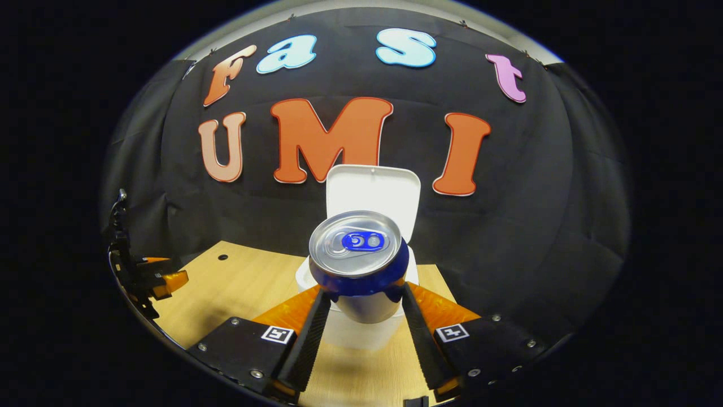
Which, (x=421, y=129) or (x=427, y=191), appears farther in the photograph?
(x=427, y=191)

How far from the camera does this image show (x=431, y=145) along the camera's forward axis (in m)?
0.461

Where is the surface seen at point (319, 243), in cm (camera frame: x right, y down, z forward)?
(-2.6, 2.3, 10.4)

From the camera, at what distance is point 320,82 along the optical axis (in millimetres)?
385

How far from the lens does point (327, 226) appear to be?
0.110 m

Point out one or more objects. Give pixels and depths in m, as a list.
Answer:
- pop can [358, 254]: 0.098 m
- desktop [243, 282]: 0.488 m
- garbage bin [367, 316]: 0.127 m

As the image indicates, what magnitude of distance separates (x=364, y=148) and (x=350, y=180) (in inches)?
6.72

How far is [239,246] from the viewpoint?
2.318 feet

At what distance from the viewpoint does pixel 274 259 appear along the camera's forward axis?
26.09 inches

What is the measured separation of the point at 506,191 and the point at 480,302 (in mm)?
545

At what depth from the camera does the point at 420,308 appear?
0.318 ft

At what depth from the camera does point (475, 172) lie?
0.486 meters

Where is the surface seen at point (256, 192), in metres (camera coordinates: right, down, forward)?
(-0.380, -0.066, 0.563)

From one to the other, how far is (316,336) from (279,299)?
0.498 meters

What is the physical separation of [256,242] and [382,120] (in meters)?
0.722

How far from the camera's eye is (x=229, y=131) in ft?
1.463

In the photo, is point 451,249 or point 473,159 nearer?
point 473,159

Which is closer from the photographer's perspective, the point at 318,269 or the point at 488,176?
the point at 318,269
